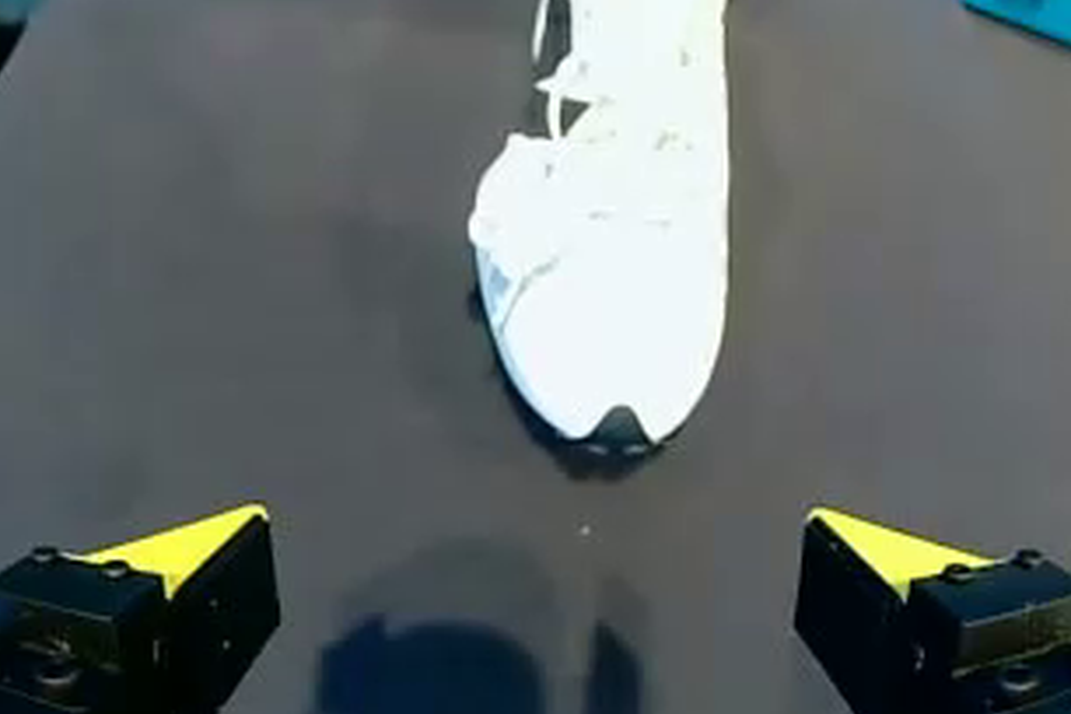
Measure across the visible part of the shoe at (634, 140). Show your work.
Physical size ≈ 9.0 cm
Endpoints: (509, 140), (726, 140)
Size in pixels = 726 − 509 = 217 px
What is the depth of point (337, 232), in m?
0.34
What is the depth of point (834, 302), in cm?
34.6
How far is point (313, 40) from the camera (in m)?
0.40
